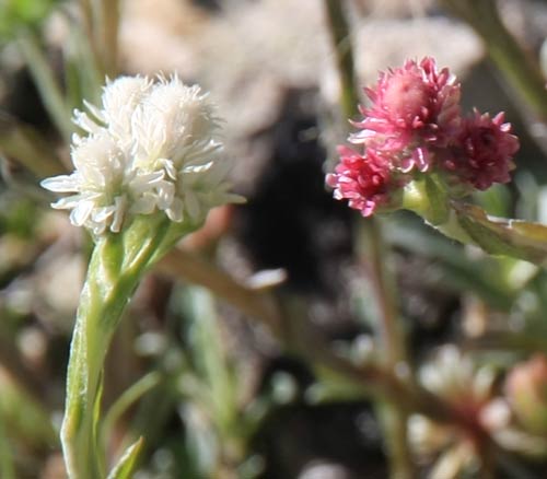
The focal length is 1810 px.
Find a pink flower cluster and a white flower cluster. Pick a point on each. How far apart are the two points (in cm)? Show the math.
Pink flower cluster: at (420, 140), depth ~ 12.0 cm
White flower cluster: at (144, 156), depth ~ 12.2 cm
Gap in the image plane ~ 1.8 cm
Depth gap = 12.2 - 12.0 = 0.2 cm
Distance = sqrt(gap in the image plane**2 + depth gap**2) = sqrt(1.8**2 + 0.2**2) = 1.8 cm
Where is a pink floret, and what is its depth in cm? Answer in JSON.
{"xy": [410, 114], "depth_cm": 11.9}
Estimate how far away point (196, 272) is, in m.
0.16
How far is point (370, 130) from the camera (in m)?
0.12
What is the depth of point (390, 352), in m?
0.18
